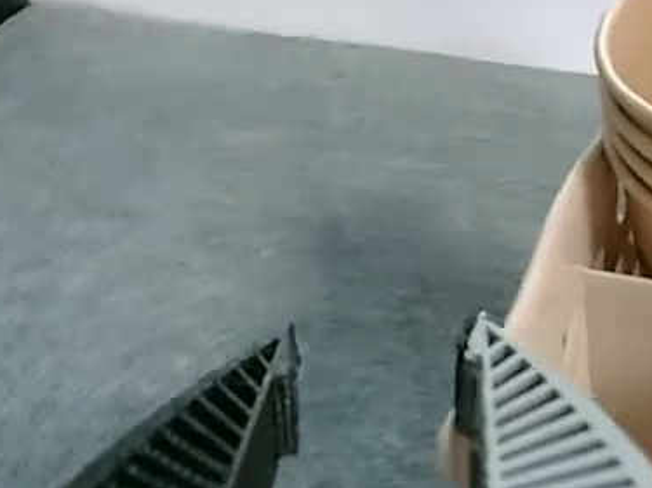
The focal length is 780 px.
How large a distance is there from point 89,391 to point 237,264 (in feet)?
0.296

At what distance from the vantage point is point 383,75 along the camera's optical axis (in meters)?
0.504

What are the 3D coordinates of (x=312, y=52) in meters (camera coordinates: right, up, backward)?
(-0.009, 0.130, -0.532)

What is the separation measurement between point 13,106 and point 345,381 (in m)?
0.311

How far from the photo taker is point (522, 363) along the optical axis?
0.393 ft

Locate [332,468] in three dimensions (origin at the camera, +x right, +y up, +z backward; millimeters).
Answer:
(3, -82, -289)

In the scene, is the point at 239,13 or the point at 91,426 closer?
the point at 91,426

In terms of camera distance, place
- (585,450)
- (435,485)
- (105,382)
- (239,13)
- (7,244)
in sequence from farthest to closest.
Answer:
1. (239,13)
2. (7,244)
3. (105,382)
4. (435,485)
5. (585,450)

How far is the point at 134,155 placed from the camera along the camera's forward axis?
1.481 feet

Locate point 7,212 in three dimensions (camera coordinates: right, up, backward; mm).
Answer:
(-169, 17, -419)

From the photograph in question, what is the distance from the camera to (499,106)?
1.533ft

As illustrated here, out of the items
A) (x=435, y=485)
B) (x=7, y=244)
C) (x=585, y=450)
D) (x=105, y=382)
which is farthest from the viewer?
(x=7, y=244)

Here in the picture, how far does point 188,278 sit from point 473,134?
0.606 ft

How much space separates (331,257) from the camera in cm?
37.6

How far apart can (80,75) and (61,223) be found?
15.6 centimetres

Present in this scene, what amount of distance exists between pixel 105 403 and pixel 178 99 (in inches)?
9.17

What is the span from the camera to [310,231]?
0.392 metres

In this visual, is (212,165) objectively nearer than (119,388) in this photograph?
No

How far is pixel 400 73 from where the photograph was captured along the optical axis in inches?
19.88

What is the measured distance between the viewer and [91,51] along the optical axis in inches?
21.77

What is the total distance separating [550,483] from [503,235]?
0.295m

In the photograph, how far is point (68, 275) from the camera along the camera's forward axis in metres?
0.380

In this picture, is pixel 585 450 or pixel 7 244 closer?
pixel 585 450
